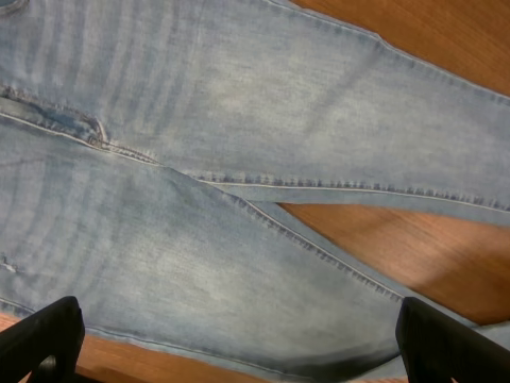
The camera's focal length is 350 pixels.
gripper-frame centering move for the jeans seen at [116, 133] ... 136 mm left, 33 mm down.
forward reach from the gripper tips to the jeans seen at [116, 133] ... 289 mm.
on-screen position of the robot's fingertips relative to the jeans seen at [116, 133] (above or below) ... Below.
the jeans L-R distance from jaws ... 136 mm left.
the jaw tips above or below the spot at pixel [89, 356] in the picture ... Above.
